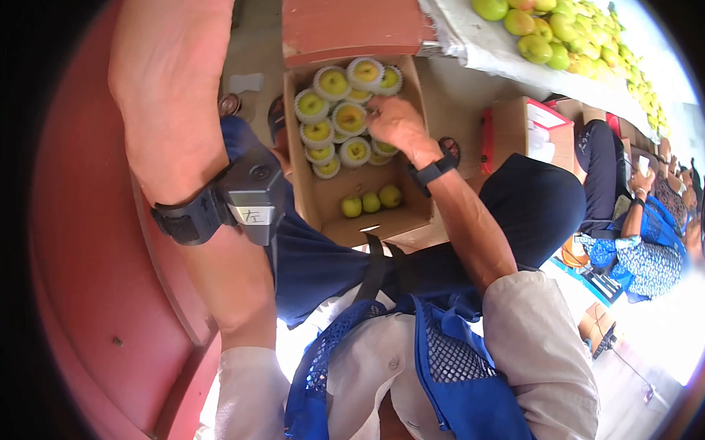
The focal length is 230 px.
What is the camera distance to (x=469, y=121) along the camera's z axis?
680 millimetres

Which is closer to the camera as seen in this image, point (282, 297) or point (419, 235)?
point (282, 297)

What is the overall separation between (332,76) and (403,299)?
46.0cm

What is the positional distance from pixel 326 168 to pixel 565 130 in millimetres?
827

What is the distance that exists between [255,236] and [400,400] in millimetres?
216

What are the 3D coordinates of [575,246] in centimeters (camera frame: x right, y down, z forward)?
(86.5, 9.8, 55.5)

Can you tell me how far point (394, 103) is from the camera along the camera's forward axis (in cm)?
32.2

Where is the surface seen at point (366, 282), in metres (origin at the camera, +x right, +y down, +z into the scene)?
(0.021, 0.098, 0.344)

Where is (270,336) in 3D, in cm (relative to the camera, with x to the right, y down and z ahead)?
(-10.3, 14.0, 23.8)

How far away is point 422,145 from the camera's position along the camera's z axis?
0.295 metres

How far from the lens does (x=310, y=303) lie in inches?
12.70

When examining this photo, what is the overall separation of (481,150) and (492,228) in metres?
0.559

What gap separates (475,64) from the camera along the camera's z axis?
23.9cm

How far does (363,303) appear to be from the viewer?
11.56 inches

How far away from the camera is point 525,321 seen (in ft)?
0.600

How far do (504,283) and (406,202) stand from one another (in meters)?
0.421

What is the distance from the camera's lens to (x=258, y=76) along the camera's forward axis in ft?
1.872

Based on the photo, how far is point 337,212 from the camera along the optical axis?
0.696 meters

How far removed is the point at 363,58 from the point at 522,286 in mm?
505
